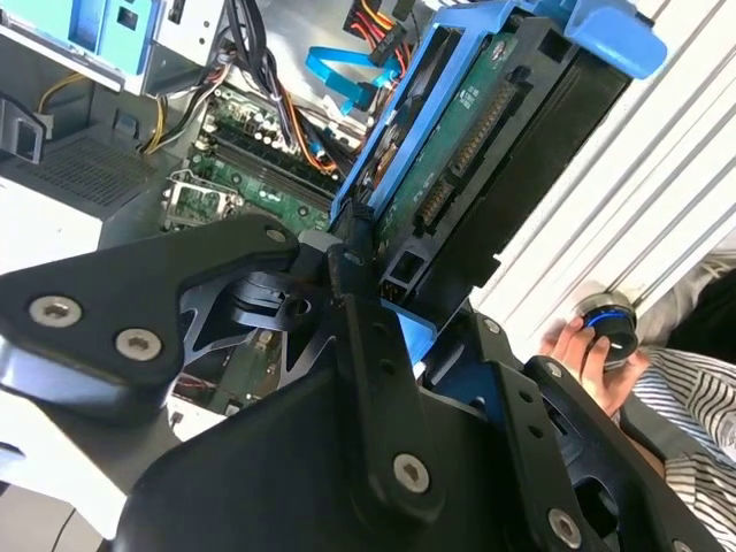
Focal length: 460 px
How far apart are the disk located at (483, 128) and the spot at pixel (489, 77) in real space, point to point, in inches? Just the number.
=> 0.6
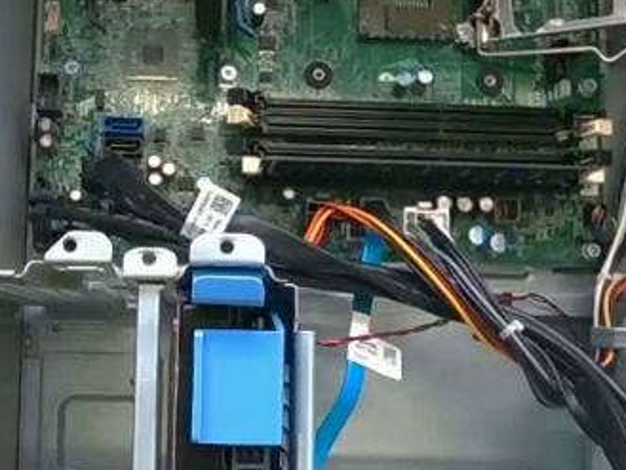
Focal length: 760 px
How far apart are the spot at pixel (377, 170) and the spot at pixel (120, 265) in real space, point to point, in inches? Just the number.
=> 6.2
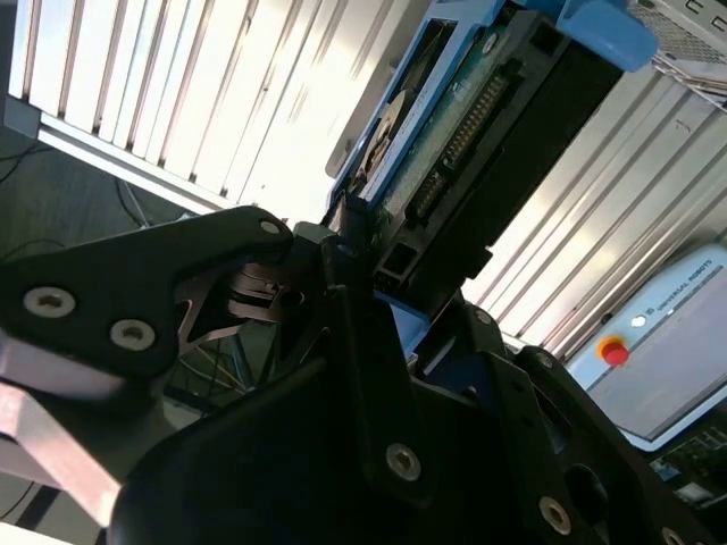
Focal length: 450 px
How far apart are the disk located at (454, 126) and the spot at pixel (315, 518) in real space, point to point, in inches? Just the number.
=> 3.5
